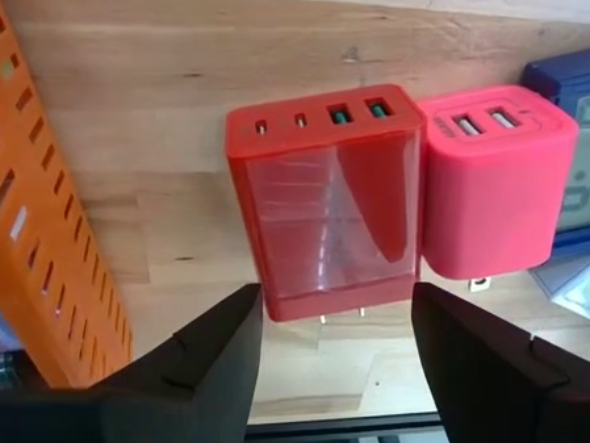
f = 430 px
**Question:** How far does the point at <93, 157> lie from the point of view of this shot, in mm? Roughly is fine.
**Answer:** 110 millimetres

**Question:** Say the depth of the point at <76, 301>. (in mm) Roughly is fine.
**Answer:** 102 millimetres

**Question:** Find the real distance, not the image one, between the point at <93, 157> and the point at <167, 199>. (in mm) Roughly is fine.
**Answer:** 21 millimetres

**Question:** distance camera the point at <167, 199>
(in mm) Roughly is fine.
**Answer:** 120 millimetres

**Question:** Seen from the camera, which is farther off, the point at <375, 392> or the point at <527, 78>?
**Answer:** the point at <375, 392>

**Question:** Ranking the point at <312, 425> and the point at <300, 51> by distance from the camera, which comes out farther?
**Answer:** the point at <312, 425>

